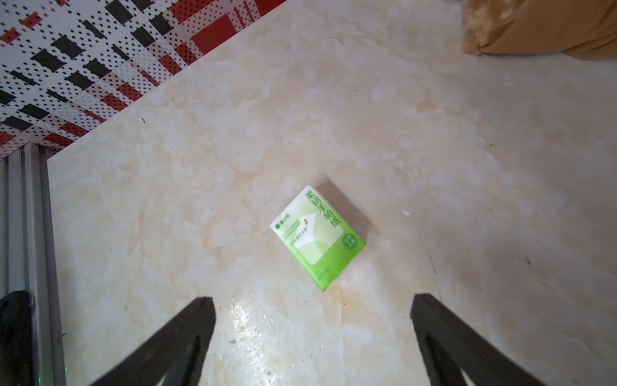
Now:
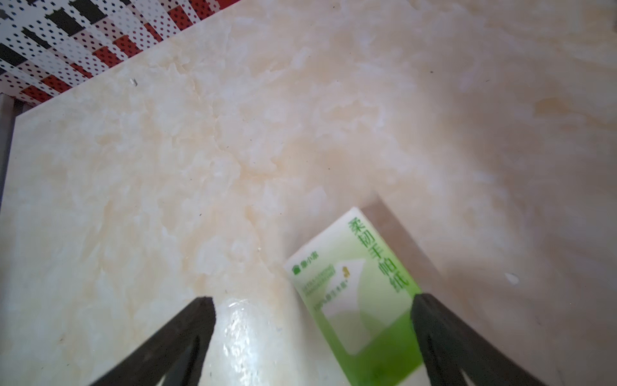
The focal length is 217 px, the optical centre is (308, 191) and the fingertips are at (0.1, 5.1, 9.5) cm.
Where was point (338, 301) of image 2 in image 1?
[303, 238]
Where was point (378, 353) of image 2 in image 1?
[326, 260]
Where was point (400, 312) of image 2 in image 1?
[337, 237]
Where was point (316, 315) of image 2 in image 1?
[291, 248]
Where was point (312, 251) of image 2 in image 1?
[286, 214]
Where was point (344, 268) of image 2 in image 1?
[305, 219]
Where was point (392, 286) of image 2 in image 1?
[332, 224]
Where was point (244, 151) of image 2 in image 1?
[235, 161]
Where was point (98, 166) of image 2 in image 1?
[126, 187]
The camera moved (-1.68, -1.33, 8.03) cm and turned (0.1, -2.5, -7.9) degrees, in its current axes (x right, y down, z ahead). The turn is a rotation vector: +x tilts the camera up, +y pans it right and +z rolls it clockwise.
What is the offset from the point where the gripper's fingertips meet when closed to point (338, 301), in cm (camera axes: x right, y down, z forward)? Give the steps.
Same point in image 1: (303, 238)
Lens distortion: small
Corrected for the turn = (303, 238) rotated by (-0.1, 2.5, 7.9) degrees = (306, 238)
Shift in y = 238 - 301 = -63 px
Pixels from centre = 238 - 191 = 47 px
Depth = (focal length * move down - pixels from centre * move ahead) / shift = (217 * (-1.33) - 47 * 8.03) / (-63) = (-288.61 - 377.41) / (-63) = -666.02 / (-63) = 10.6 cm
Right of the camera ≈ 1.5 cm
Down from the camera ≈ 5.0 cm
Offset = (right, down, depth) - fingertips = (1.5, 5.0, 10.6) - (0.1, 5.1, 9.5) = (1.4, -0.1, 1.1) cm
Between the fingers? maybe
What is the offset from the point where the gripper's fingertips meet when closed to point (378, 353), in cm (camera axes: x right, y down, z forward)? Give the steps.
Same point in image 1: (326, 260)
Lens distortion: small
Corrected for the turn = (326, 260) rotated by (-0.1, 2.5, 7.9) degrees = (326, 263)
Shift in y = 263 - 353 = -90 px
Pixels from centre = 263 - 191 = 72 px
Depth = (focal length * move down - pixels from centre * move ahead) / shift = (217 * (-1.33) - 72 * 8.03) / (-90) = (-288.61 - 578.16) / (-90) = -866.77 / (-90) = 9.6 cm
Right of the camera ≈ 3.1 cm
Down from the camera ≈ 6.7 cm
Offset = (right, down, depth) - fingertips = (3.1, 6.7, 9.6) - (0.1, 5.1, 9.5) = (3.0, 1.6, 0.1) cm
Between the fingers? maybe
